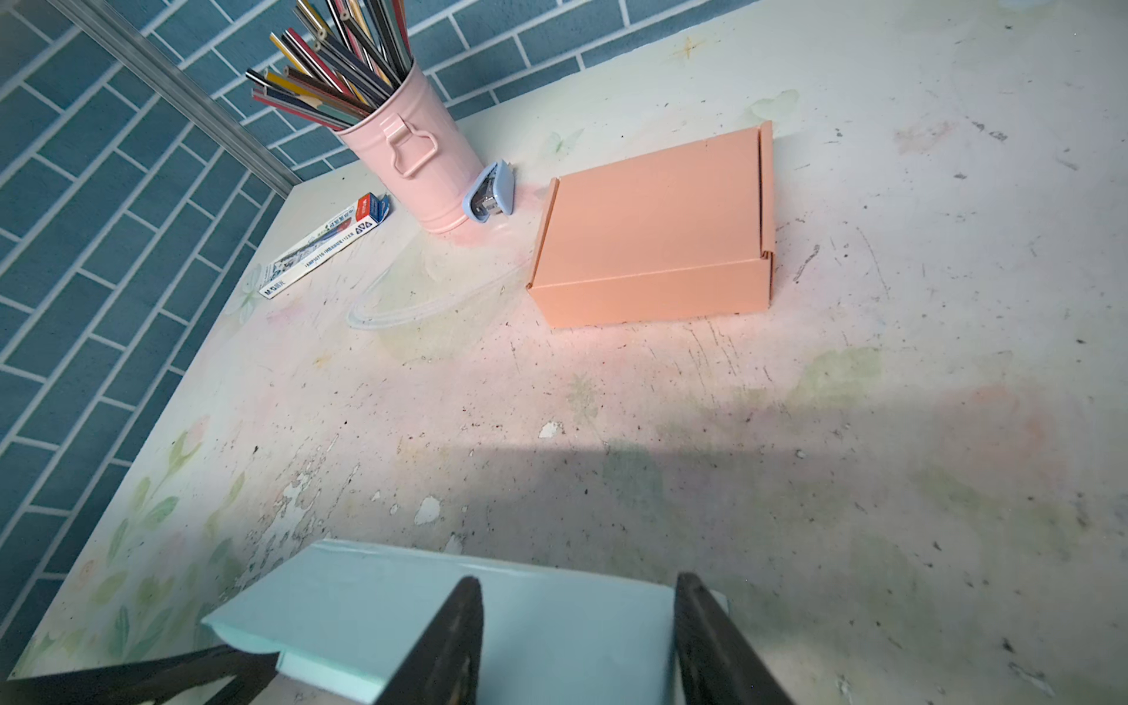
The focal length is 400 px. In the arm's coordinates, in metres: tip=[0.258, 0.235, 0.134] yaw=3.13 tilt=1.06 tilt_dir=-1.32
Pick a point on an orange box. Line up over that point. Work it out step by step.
Orange box: at (655, 226)
Going straight down, the gripper lands at: (600, 599)
Gap right in the picture ≈ 0.023 m
Gap up in the picture ≈ 0.192 m
Picture right, in the arm's axes = (cos(yaw), sin(yaw)) = (cos(3.13), sin(3.13)) = (-1.000, 0.012)
Picture up, in the arm's axes = (-sin(yaw), cos(yaw)) = (-0.012, -1.000)
Move = gap right · picture right + gap up · picture up = 0.023 · (-1.000, 0.012) + 0.192 · (-0.012, -1.000) = (-0.025, -0.192) m
Target = tip + move = (0.258, 0.235) + (-0.025, -0.192) = (0.233, 0.043) m
Distance to move = √((-0.025)² + (-0.192)²) = 0.194 m
Lined up before moving (within 0.02 m)? 0.194 ≥ 0.02, so no
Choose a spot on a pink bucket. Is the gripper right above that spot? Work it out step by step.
Pink bucket: at (409, 143)
Going straight down, the gripper lands at: (600, 599)
Gap right in the picture ≈ -0.169 m
Gap up in the picture ≈ 0.334 m
Picture right, in the arm's axes = (cos(yaw), sin(yaw)) = (cos(3.13), sin(3.13)) = (-1.000, 0.012)
Picture up, in the arm's axes = (-sin(yaw), cos(yaw)) = (-0.012, -1.000)
Move = gap right · picture right + gap up · picture up = -0.169 · (-1.000, 0.012) + 0.334 · (-0.012, -1.000) = (0.165, -0.336) m
Target = tip + move = (0.258, 0.235) + (0.165, -0.336) = (0.423, -0.101) m
Distance to move = √(0.165² + (-0.336)²) = 0.374 m
Lined up (within 0.02 m)? 0.374 ≥ 0.02, so no
